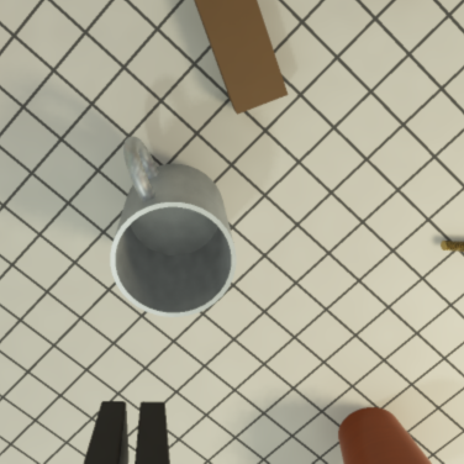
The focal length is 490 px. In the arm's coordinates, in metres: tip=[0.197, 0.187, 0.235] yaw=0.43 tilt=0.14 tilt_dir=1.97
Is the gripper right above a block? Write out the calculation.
Block: pixel (236, 30)
Spot straight below the gripper: (165, 151)
Offset right in the image ≈ 0.048 m
Offset up in the image ≈ 0.090 m
Image right, in the arm's axes = (cos(yaw), sin(yaw)) = (cos(0.43), sin(0.43)) = (0.909, 0.417)
Image up, in the arm's axes = (-sin(yaw), cos(yaw)) = (-0.417, 0.909)
Move = offset right * image right + offset up * image up = 0.048 * (0.909, 0.417) + 0.090 * (-0.417, 0.909) = (0.006, 0.102) m
Target = tip + move = (0.197, 0.187) + (0.006, 0.102) = (0.203, 0.289) m
Distance to move = sqrt(0.006^2 + 0.102^2) = 0.102 m
Lined up (within 0.02 m)? 0.102 >= 0.02, so no
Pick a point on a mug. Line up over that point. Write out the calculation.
Mug: pixel (170, 241)
Spot straight below the gripper: (165, 151)
Offset right in the image ≈ 0.005 m
Offset up in the image ≈ -0.073 m
Image right, in the arm's axes = (cos(yaw), sin(yaw)) = (cos(0.43), sin(0.43)) = (0.909, 0.417)
Image up, in the arm's axes = (-sin(yaw), cos(yaw)) = (-0.417, 0.909)
Move = offset right * image right + offset up * image up = 0.005 * (0.909, 0.417) + (-0.073) * (-0.417, 0.909) = (0.035, -0.064) m
Target = tip + move = (0.197, 0.187) + (0.035, -0.064) = (0.232, 0.123) m
Distance to move = sqrt(0.035^2 + (-0.064)^2) = 0.073 m
Already lined up (within 0.02 m)? 0.073 >= 0.02, so no
